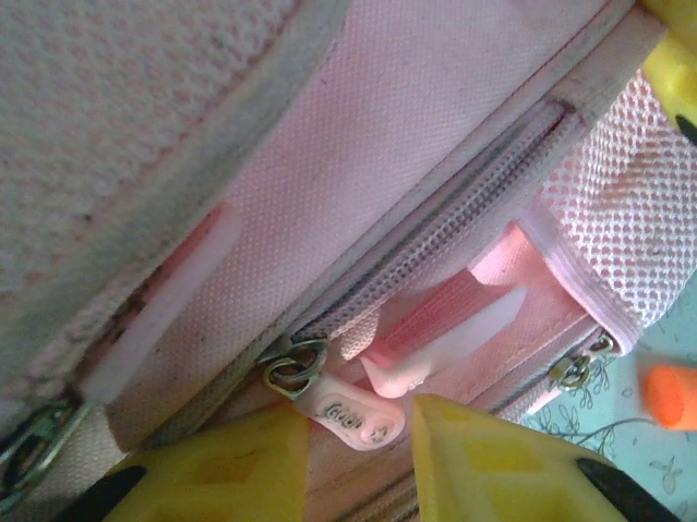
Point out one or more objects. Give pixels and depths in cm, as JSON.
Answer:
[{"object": "student bag", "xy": [435, 131], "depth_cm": 7.9}]

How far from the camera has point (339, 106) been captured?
2.81 inches

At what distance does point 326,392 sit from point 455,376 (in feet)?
0.116

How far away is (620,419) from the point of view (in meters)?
0.175

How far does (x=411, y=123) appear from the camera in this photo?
0.250 ft

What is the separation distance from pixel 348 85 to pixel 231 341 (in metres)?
0.047

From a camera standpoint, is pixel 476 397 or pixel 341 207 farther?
pixel 476 397

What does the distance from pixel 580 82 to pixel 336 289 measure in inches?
2.64

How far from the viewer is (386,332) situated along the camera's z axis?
0.280 feet

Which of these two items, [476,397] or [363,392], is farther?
[476,397]

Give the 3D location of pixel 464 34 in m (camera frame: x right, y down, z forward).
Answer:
(0.021, -0.041, 0.077)

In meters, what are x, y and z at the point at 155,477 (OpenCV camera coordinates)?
(-0.029, 0.032, 0.063)

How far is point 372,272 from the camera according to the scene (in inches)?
3.10

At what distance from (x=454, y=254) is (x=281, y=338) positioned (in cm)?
3.9

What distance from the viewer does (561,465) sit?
6.2 centimetres

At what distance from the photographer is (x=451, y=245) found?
85mm

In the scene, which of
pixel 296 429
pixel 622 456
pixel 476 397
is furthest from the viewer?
pixel 622 456

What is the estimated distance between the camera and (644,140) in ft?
0.342
